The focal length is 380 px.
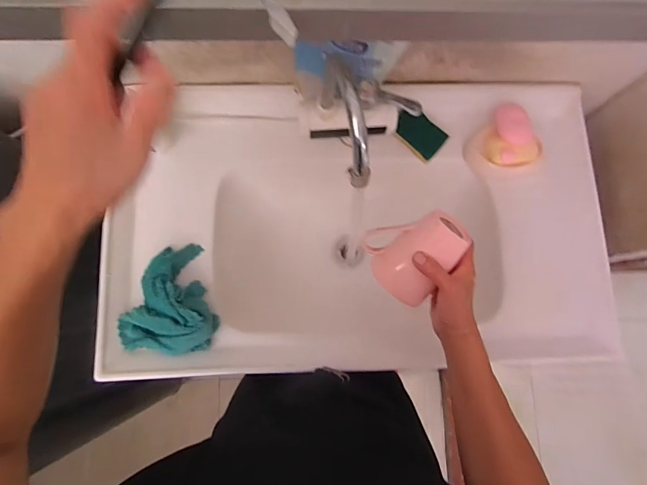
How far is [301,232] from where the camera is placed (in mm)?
751

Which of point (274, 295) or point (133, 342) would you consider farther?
point (274, 295)

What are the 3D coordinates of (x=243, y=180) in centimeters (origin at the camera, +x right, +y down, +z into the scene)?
(-14.8, -11.4, 70.2)

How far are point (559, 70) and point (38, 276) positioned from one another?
78.5 cm

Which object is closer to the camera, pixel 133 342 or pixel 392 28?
pixel 392 28

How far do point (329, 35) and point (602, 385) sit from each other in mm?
1875

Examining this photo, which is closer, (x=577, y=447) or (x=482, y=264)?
(x=482, y=264)

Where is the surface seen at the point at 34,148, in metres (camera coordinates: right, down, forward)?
(-0.184, -0.060, 0.242)

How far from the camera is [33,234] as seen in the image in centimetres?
24.6

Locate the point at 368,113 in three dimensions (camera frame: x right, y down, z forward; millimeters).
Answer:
(68, -196, 579)

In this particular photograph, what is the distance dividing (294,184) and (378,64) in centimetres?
27.3

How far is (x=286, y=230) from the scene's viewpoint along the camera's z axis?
29.40 inches

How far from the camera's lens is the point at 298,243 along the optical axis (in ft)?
2.470

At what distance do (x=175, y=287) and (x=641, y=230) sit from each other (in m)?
0.776

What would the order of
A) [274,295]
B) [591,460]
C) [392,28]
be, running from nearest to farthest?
1. [392,28]
2. [274,295]
3. [591,460]

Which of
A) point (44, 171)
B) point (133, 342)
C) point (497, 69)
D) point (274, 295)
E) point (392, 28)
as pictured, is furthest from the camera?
point (274, 295)

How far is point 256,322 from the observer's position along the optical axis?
0.734 meters

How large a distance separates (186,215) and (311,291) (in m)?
0.276

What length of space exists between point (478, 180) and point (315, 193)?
0.964 ft

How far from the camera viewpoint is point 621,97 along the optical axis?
2.205 ft

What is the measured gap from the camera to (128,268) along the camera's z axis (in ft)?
1.964

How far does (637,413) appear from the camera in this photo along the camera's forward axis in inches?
60.55

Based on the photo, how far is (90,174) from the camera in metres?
0.235
